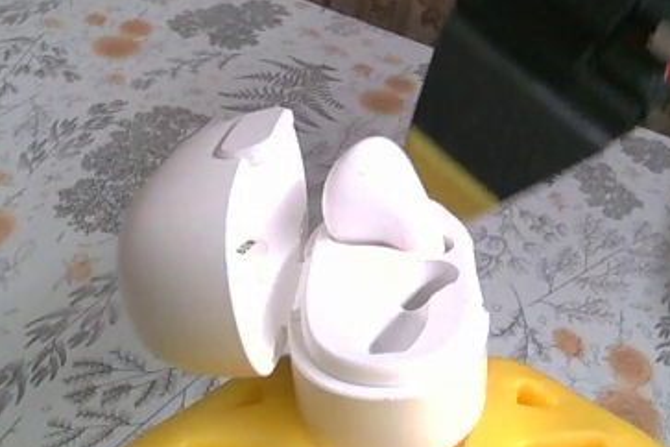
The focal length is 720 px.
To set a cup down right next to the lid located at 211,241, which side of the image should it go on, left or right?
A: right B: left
B
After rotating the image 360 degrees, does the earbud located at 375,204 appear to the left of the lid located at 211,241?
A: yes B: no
B
